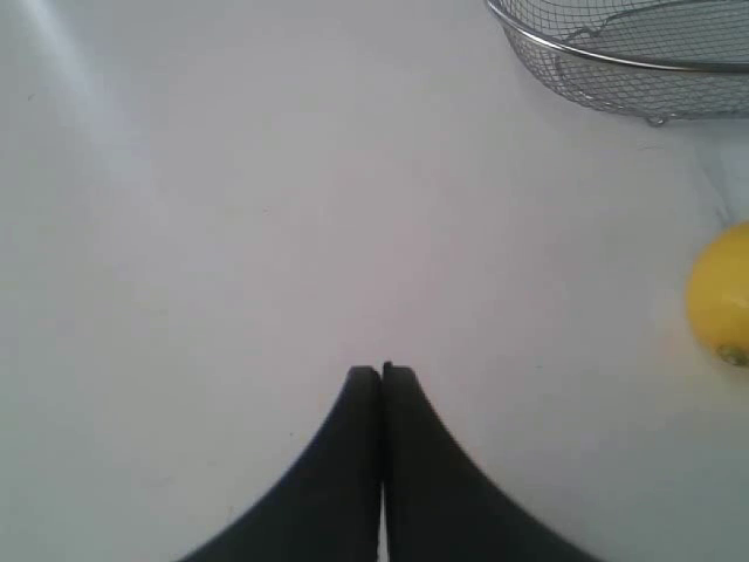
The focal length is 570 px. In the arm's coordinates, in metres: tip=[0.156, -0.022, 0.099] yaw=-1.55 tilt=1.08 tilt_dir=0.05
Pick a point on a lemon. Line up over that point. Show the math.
Lemon: at (721, 293)
Spot straight below the gripper: (395, 547)
Gap right in the picture ~ 0.118 m
Gap up in the picture ~ 0.071 m
Picture right, in the arm's axes = (cos(yaw), sin(yaw)) = (cos(-1.55), sin(-1.55)) = (0.021, -1.000)
Picture up, in the arm's axes = (-sin(yaw), cos(yaw)) = (1.000, 0.021)
Move = gap right * picture right + gap up * picture up = 0.118 * (0.021, -1.000) + 0.071 * (1.000, 0.021) = (0.073, -0.117) m
New position = tip + move = (0.156, -0.022) + (0.073, -0.117) = (0.229, -0.139) m
Length of the move = sqrt(0.073**2 + (-0.117)**2) = 0.138 m
Lined up before moving (within 0.02 m)? 0.138 >= 0.02, so no
